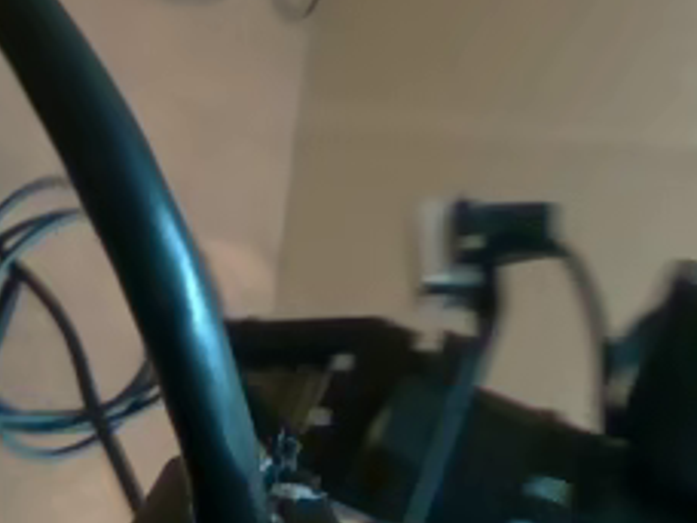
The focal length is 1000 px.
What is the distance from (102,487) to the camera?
2.389 ft

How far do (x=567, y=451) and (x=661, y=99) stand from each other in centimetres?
69.4

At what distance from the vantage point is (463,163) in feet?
3.34

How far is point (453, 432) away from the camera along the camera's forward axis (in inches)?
13.43

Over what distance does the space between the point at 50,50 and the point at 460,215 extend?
12.60 inches

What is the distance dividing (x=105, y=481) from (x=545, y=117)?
0.55m

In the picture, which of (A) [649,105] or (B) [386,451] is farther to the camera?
(A) [649,105]

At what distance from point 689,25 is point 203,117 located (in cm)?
48.4

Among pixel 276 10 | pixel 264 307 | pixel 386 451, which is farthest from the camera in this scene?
pixel 264 307

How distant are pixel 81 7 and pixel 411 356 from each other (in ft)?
1.21

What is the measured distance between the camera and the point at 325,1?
1.05 meters

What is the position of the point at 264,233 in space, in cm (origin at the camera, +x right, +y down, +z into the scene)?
(-8.6, -2.9, 99.4)

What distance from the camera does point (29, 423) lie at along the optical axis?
0.61 meters

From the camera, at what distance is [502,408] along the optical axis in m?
0.36

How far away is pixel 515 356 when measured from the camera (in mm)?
998

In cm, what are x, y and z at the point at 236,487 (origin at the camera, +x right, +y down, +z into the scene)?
(-0.9, 1.7, 7.8)

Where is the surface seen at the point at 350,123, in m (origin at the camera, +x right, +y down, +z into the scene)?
(0.000, -0.146, 1.047)

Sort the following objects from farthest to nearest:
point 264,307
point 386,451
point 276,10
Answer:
point 264,307
point 276,10
point 386,451

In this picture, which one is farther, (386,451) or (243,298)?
(243,298)

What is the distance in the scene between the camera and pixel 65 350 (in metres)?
0.64

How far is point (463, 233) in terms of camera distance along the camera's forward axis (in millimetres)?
382

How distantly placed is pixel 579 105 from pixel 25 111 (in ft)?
1.97
